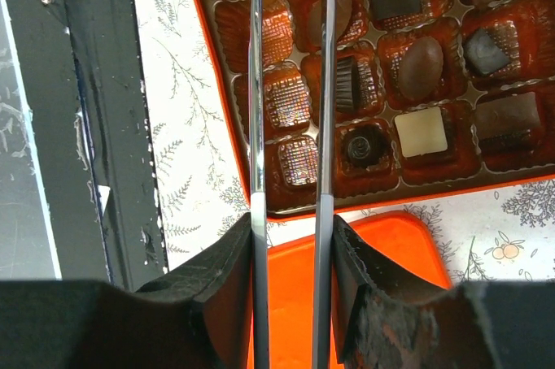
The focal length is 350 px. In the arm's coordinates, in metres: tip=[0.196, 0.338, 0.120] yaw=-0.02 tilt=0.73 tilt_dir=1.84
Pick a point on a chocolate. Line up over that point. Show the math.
Chocolate: at (421, 63)
Going straight down, the gripper lands at: (332, 175)
Offset right in the image: about 0.056 m
Offset up in the image: about 0.073 m
Image right, in the arm's axes = (cos(yaw), sin(yaw)) = (cos(-0.02), sin(-0.02)) = (1.000, -0.020)
Image up, in the arm's axes = (-sin(yaw), cos(yaw)) = (0.020, 1.000)
Move = offset right * image right + offset up * image up = 0.056 * (1.000, -0.020) + 0.073 * (0.020, 1.000) = (0.057, 0.072) m
Target = tip + move = (0.196, 0.338) + (0.057, 0.072) = (0.253, 0.410) m
Distance to move = sqrt(0.057^2 + 0.072^2) = 0.092 m
Lined up before moving (within 0.02 m)? 0.092 >= 0.02, so no
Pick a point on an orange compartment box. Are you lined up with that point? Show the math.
Orange compartment box: at (525, 13)
Going straight down, the gripper lands at: (332, 175)
Offset right in the image: about 0.105 m
Offset up in the image: about 0.096 m
Image right, in the arm's axes = (cos(yaw), sin(yaw)) = (cos(-0.02), sin(-0.02)) = (1.000, -0.020)
Image up, in the arm's axes = (-sin(yaw), cos(yaw)) = (0.020, 1.000)
Move = offset right * image right + offset up * image up = 0.105 * (1.000, -0.020) + 0.096 * (0.020, 1.000) = (0.107, 0.094) m
Target = tip + move = (0.196, 0.338) + (0.107, 0.094) = (0.303, 0.432) m
Distance to move = sqrt(0.107^2 + 0.094^2) = 0.142 m
Lined up (within 0.02 m)? 0.142 >= 0.02, so no
